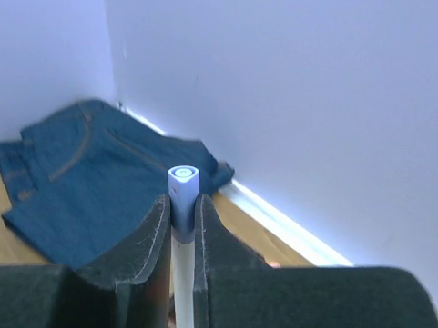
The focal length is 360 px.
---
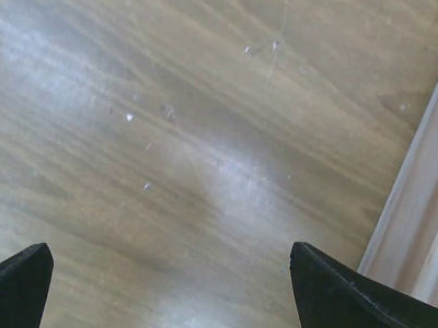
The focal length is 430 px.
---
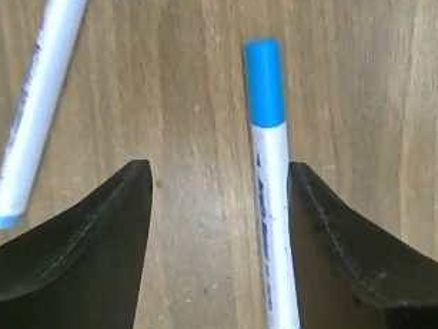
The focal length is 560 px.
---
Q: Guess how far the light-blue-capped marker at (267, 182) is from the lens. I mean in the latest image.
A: 20.8 centimetres
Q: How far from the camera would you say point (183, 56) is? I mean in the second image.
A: 23.2 centimetres
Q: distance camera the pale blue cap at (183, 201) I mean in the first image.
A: 14.0 centimetres
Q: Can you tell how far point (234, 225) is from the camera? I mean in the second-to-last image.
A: 23.9 centimetres
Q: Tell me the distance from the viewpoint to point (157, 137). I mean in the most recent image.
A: 21.3 centimetres
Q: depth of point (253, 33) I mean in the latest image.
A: 19.8 centimetres
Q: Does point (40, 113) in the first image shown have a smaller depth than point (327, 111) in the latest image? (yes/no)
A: no
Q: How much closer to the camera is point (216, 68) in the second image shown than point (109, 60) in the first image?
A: 39.5 centimetres
